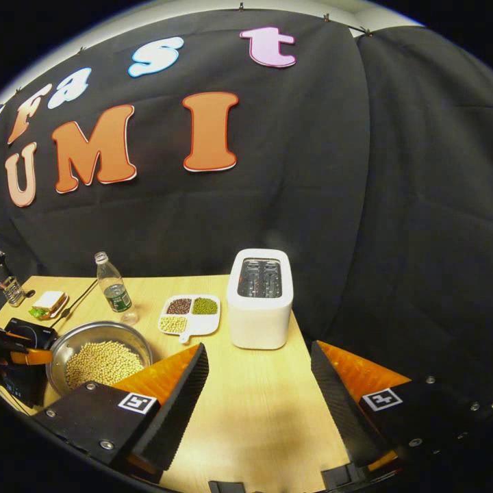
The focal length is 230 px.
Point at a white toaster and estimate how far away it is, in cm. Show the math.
Position in the image: (266, 333)
Edges: (226, 298), (292, 298)
Apparent size = 292 − 226 = 66 px
Actual size ≈ 11.2 cm
Depth = focal length × actual size ÷ apparent size = 230 × 11.2 ÷ 66 = 39.0 cm
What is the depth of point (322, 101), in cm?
51.6
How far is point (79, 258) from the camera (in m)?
0.682
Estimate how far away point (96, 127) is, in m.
0.441
